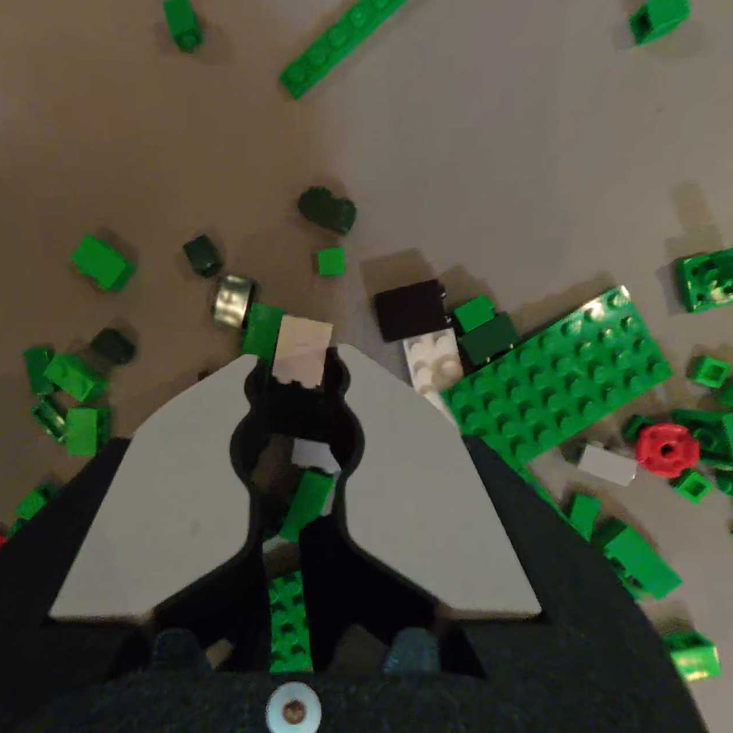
what depth is the spot at <345, 175> at
Give it in mm.
About 151 millimeters
What is the depth value of the spot at <484, 584> (mm)?
About 68 millimeters
what depth is the spot at <620, 125> at
Give it in mm.
About 156 millimeters
Estimate how far the spot at <620, 125> lies from the spot at <562, 190> in the physical scene. Give it in mm.
About 24 millimeters
What's the range from the camera to the spot at <305, 82> (mm)?
About 146 millimeters
From where this photo was taken, how far away is the spot at <579, 416> (mm)?
About 153 millimeters
Tell me the distance between the camera and the spot at <730, 409>. Give it in mm.
About 161 millimeters
